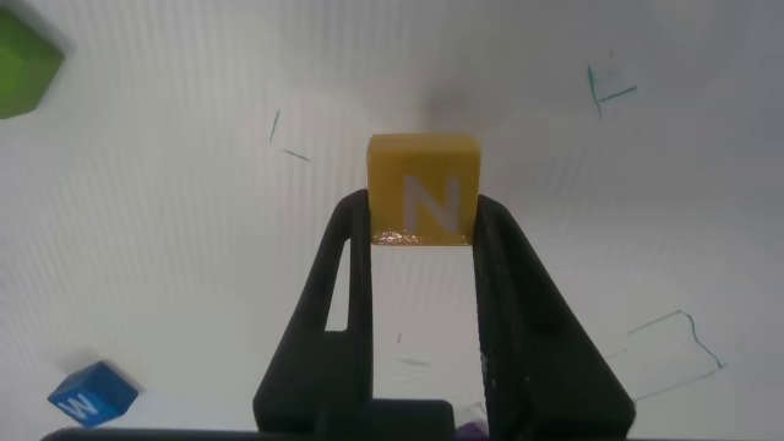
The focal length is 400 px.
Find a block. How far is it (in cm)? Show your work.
Location: (423, 164)
Endpoints: (423, 134), (423, 244)
Span in the image = 244 − 134 = 110 px
True span ≈ 3.2 cm
Distance from the camera = focal length × true span / span in the image = 400 × 3.2 / 110 = 11.6 cm
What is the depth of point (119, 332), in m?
0.206
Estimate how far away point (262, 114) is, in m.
0.146
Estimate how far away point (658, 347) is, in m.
0.187
